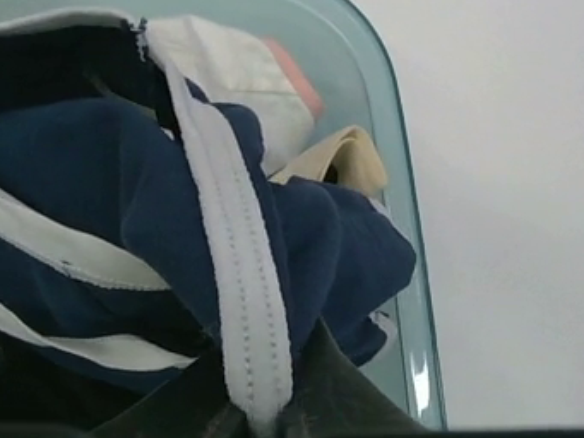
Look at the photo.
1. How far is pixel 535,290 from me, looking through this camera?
roughly 39.3 cm
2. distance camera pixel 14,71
roughly 17.6 cm
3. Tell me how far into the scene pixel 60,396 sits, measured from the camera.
roughly 25.3 cm
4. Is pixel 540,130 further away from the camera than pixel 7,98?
yes
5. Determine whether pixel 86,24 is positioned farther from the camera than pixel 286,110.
no
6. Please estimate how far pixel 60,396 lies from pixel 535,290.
roughly 26.9 cm
